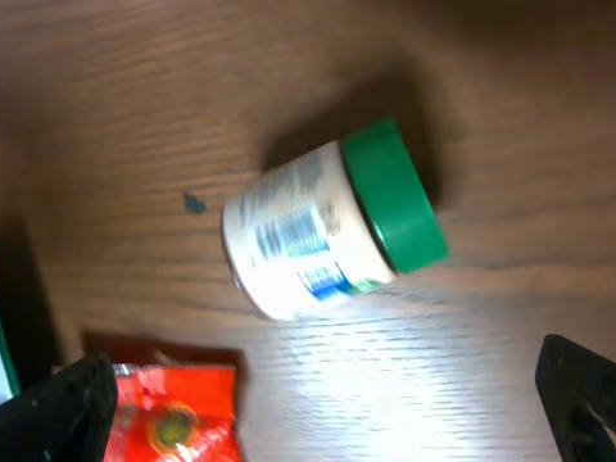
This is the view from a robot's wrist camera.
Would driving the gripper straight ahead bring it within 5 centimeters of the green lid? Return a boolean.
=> True
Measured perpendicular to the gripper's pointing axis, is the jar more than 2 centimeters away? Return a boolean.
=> False
